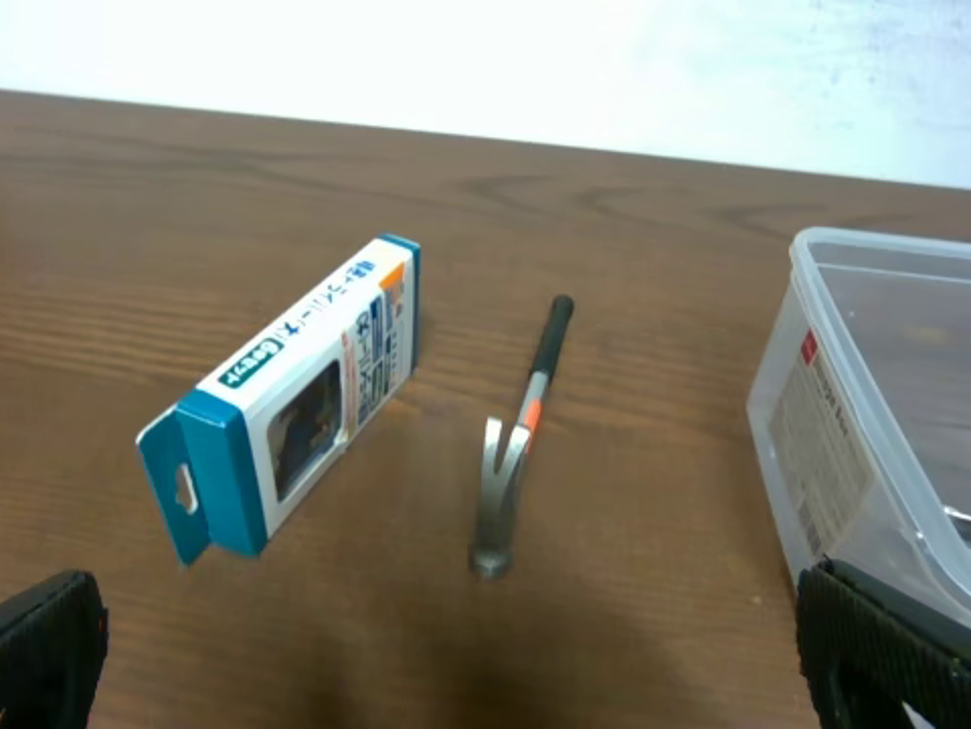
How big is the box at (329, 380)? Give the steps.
Actual span ≈ 14.6 cm
Opposite edges: (166, 521), (420, 303)
Apparent span = √((420 − 166)² + (521 − 303)²) = 335 px
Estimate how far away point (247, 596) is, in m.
0.251
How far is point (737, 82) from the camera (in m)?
0.542
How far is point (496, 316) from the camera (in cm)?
39.5
